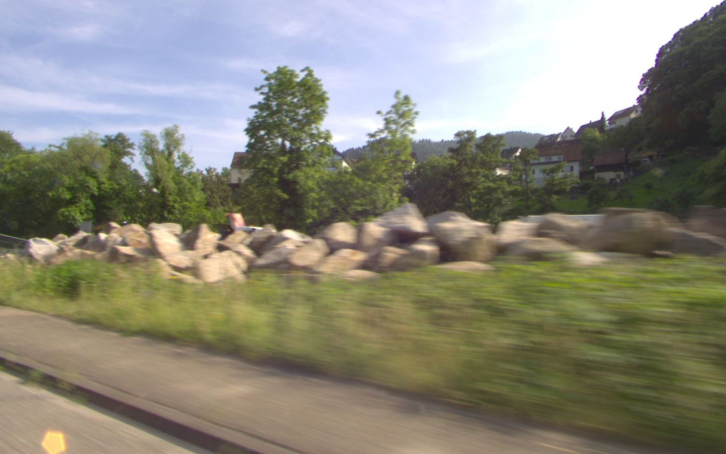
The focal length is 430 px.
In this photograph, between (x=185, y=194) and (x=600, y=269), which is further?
(x=185, y=194)

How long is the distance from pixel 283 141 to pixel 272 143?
101 centimetres

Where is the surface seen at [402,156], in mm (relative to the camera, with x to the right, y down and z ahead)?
(2658, -4582, 28785)

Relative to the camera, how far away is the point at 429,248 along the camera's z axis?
24.0ft

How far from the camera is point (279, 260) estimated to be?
390 inches

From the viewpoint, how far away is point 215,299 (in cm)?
656

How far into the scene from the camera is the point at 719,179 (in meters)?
64.2

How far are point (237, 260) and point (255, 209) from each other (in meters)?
25.0

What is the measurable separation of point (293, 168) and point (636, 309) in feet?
95.0

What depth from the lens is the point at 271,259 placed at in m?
10.0

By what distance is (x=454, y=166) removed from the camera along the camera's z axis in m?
75.1

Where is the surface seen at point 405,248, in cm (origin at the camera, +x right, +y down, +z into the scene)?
(92, 46, 924)

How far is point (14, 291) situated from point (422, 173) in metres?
72.2

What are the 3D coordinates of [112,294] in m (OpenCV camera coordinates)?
(-4.28, 1.11, 7.25)

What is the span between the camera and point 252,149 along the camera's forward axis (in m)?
31.3

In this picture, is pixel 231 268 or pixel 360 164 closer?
pixel 231 268

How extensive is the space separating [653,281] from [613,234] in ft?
5.48

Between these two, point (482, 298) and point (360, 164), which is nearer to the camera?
point (482, 298)

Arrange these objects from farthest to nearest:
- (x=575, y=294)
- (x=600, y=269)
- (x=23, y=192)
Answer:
1. (x=23, y=192)
2. (x=600, y=269)
3. (x=575, y=294)

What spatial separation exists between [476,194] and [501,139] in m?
9.51

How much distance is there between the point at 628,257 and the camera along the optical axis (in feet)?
20.9

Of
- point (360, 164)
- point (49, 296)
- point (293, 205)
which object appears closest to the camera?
point (49, 296)

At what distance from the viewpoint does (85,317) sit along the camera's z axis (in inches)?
260
